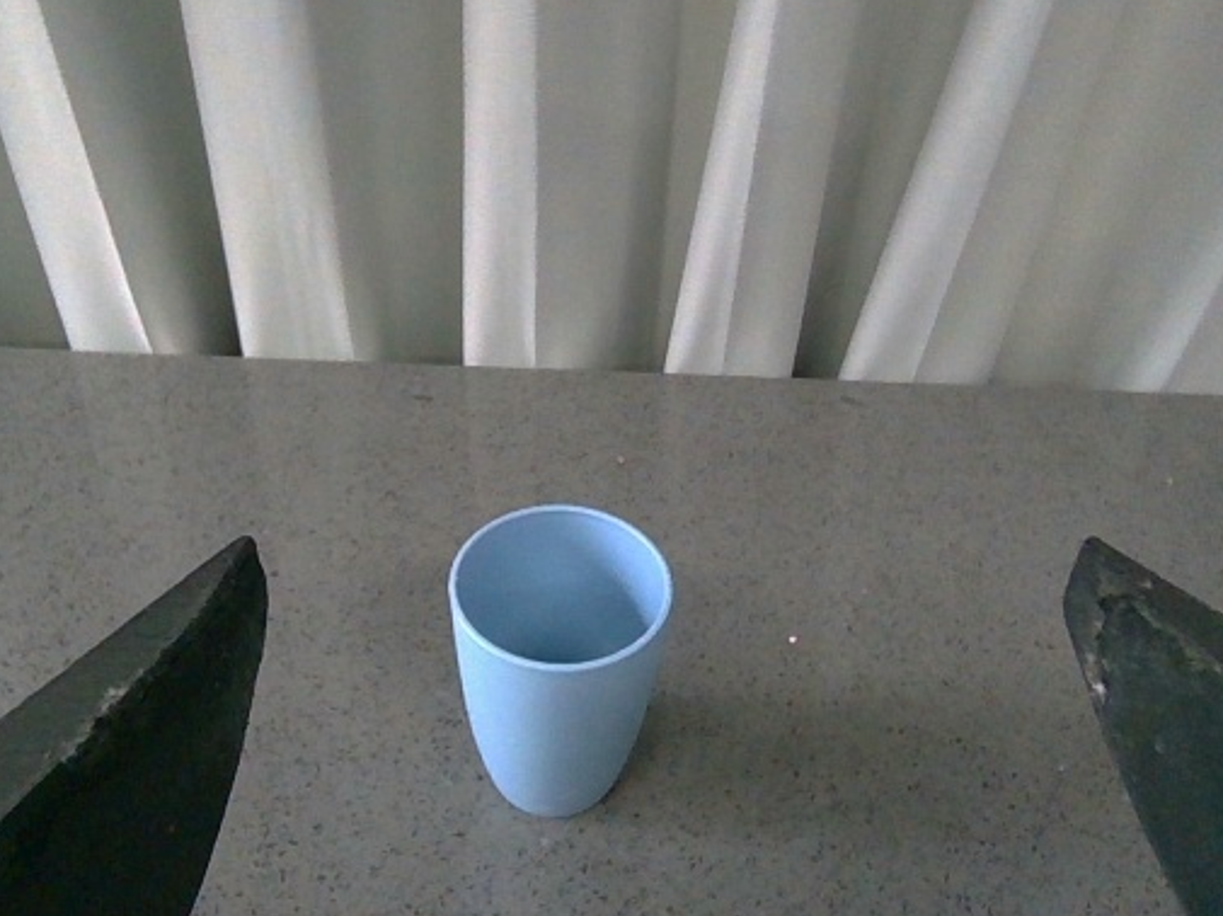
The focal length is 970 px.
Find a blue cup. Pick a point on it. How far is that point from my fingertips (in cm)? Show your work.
Where the fingertips would meet: at (652, 574), depth ≈ 10.2 cm
Blue cup: at (560, 587), depth ≈ 39.2 cm
Ahead = object depth - fingertip depth = 39.2 - 10.2 = 29.0 cm
Right of the fingertips ≈ -1.2 cm
Down from the fingertips ≈ 6.7 cm
Distance = √(ahead² + right² + down²) = √(29.0² + (-1.2)² + 6.7²) = 29.8 cm
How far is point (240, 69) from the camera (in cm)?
53.7
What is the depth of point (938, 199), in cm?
56.9
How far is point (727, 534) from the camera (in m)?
0.524
